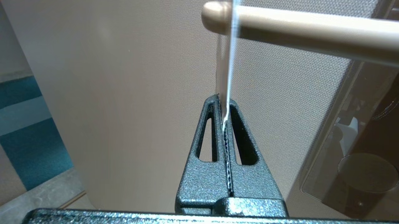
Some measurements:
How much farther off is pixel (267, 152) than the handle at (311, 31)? I'd say 12.7 centimeters.
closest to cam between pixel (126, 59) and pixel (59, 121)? Going with pixel (126, 59).
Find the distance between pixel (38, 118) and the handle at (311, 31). Around 206.3 centimeters.
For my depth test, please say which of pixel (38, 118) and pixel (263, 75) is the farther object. The more distant is pixel (38, 118).
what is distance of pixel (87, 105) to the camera Pixel (87, 105) sits about 49.8 centimeters away.
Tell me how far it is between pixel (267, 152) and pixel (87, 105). I'd say 45.8 centimeters.
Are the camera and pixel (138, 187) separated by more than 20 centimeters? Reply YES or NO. YES
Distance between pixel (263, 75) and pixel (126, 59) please Approximately 21.6 centimeters.
